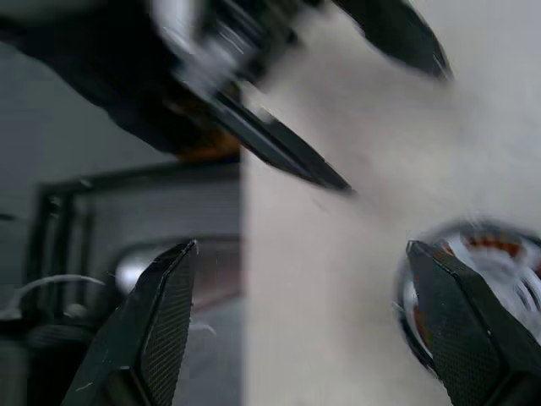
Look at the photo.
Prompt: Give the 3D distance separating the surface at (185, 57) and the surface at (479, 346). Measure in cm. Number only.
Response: 13.4

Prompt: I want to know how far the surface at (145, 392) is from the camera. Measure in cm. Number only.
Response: 6.4

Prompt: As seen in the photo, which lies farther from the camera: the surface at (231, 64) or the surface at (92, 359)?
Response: surface at (231, 64)

